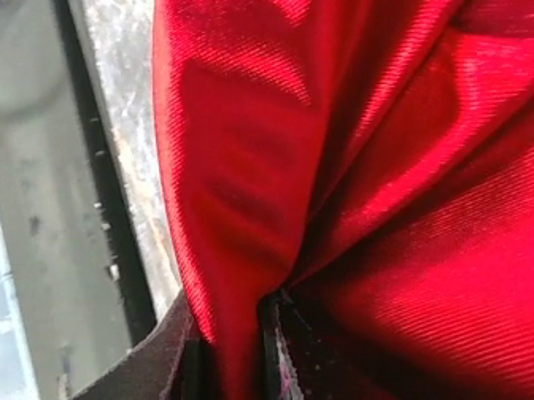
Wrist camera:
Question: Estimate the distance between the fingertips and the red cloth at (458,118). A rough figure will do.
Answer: 7cm

